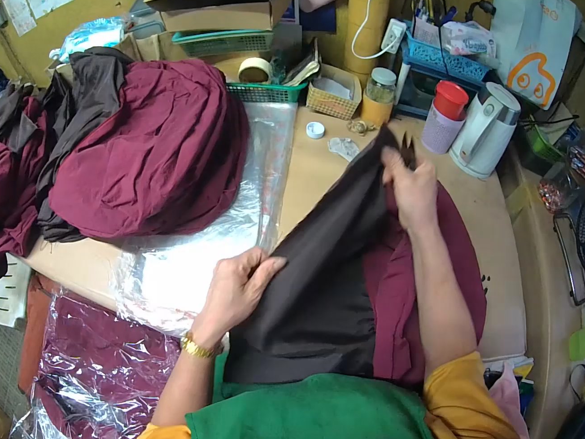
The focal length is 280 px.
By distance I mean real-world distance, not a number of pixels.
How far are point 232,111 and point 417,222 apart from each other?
0.461 metres

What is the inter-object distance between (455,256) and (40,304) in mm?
949

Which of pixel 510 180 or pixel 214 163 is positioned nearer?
pixel 214 163

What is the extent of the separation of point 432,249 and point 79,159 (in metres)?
0.584

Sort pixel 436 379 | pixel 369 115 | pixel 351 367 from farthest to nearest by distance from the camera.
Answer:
pixel 369 115
pixel 351 367
pixel 436 379

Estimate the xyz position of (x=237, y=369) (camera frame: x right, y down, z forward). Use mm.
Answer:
(-78, 232, 374)

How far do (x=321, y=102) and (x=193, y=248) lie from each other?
1.470ft

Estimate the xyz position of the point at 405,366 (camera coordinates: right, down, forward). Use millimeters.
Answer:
(176, 218, 347)

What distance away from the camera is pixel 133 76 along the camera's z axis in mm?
476

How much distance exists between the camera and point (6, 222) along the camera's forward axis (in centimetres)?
36.9

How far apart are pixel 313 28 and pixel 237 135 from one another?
1.362 ft

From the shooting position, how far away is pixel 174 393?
0.289m

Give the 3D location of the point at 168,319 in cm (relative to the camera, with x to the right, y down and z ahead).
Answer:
(-19.9, 16.7, 40.0)

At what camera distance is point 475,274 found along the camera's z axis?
41.8cm

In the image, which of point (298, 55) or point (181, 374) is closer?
point (181, 374)

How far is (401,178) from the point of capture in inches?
12.10

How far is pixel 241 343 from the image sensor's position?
14.56 inches

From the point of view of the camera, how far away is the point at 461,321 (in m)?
0.299

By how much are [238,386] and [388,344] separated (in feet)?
0.786

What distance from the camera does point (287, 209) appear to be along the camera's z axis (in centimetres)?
52.3

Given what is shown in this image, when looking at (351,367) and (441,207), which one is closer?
(351,367)

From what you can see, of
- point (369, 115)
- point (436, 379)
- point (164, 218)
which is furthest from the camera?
point (369, 115)

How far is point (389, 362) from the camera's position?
13.62 inches
